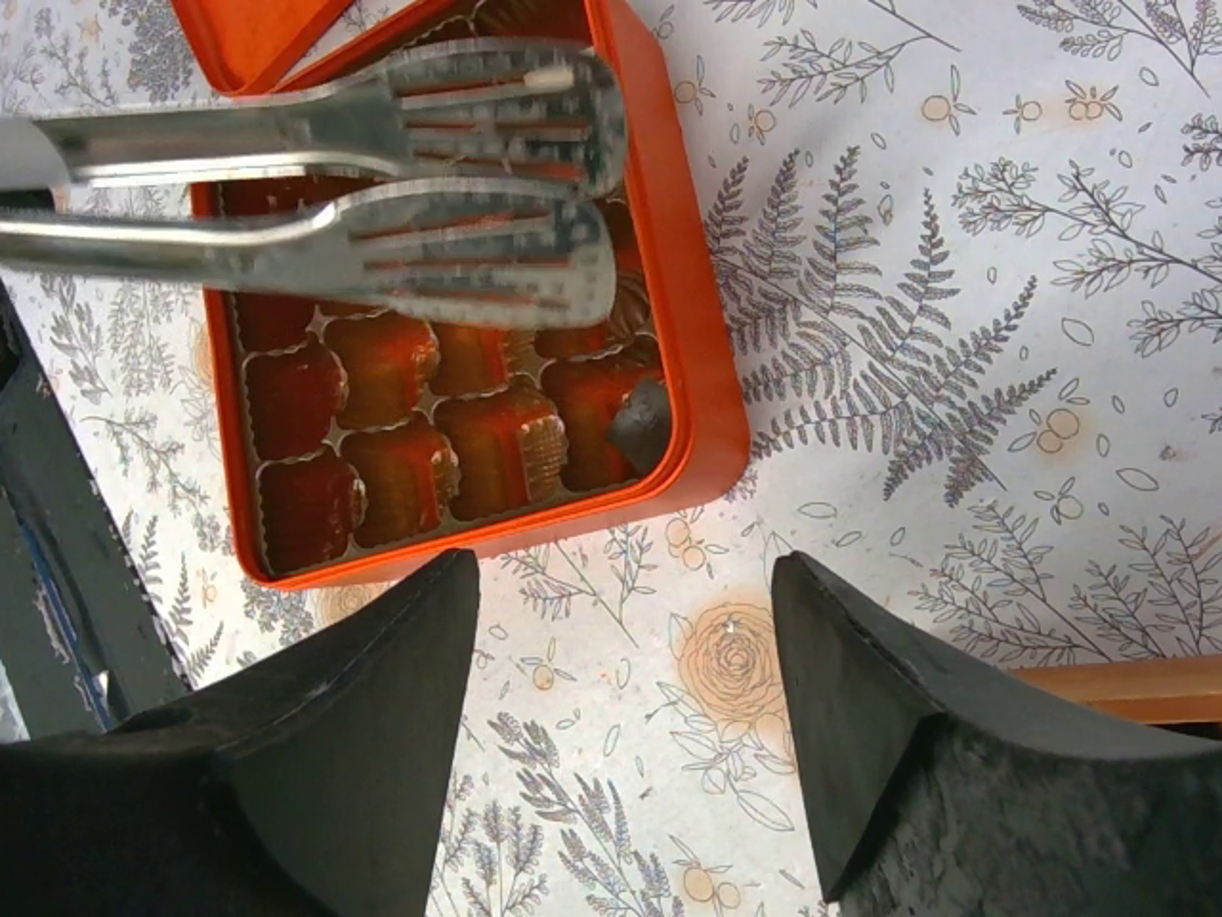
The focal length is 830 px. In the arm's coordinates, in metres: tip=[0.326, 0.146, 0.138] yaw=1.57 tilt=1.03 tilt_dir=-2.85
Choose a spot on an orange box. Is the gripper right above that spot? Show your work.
Orange box: pixel (707, 453)
Going straight down, the gripper lands at: (807, 555)
Gap right in the image: about -0.019 m
Gap up in the image: about 0.031 m
Image right, in the arm's axes = (cos(yaw), sin(yaw)) = (cos(1.57), sin(1.57)) = (0.001, 1.000)
Image up, in the arm's axes = (-sin(yaw), cos(yaw)) = (-1.000, 0.001)
Move = gap right * image right + gap up * image up = -0.019 * (0.001, 1.000) + 0.031 * (-1.000, 0.001) = (-0.031, -0.019) m
Target = tip + move = (0.326, 0.146) + (-0.031, -0.019) = (0.295, 0.127) m
Distance to move = sqrt((-0.031)^2 + (-0.019)^2) = 0.036 m
Lined up (within 0.02 m)? 0.036 >= 0.02, so no
